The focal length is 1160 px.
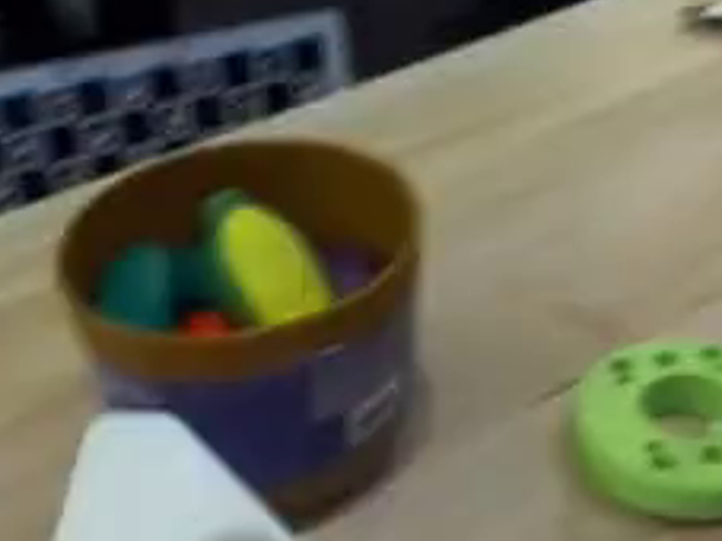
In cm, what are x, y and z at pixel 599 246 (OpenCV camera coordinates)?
(12.1, -1.2, 58.3)

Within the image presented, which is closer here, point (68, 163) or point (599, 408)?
point (599, 408)

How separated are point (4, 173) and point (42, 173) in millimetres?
52

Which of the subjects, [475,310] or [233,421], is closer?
[233,421]

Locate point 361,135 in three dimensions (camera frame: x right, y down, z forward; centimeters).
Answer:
(0.0, -8.2, 70.8)

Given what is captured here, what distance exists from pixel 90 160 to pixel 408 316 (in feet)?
4.370

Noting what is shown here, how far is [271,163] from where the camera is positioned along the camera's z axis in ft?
1.637

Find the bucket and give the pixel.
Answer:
[252, 323]

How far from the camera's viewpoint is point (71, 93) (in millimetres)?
1656

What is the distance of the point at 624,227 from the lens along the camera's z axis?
0.595 meters

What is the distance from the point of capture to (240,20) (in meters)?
3.411

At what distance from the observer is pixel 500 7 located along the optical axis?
3.014 m

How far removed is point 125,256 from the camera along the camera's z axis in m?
0.468

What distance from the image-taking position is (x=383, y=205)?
1.553 ft

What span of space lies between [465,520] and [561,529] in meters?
0.036

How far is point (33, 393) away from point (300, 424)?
174 millimetres

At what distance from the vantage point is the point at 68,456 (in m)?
0.490

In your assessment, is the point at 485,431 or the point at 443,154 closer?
the point at 485,431
